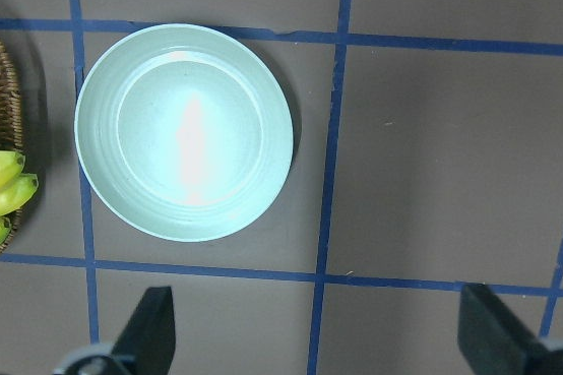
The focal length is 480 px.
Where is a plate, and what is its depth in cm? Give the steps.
Pixel: (184, 135)
Edge pixels: (75, 133), (292, 133)
Size in pixels = 292 - 75 = 217 px
Real size ~ 19.7 cm
Depth = focal length * real size / size in pixels = 480 * 19.7 / 217 = 43.6 cm
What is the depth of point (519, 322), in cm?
11.9
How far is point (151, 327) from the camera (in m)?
0.121
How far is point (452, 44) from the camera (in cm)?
42.3
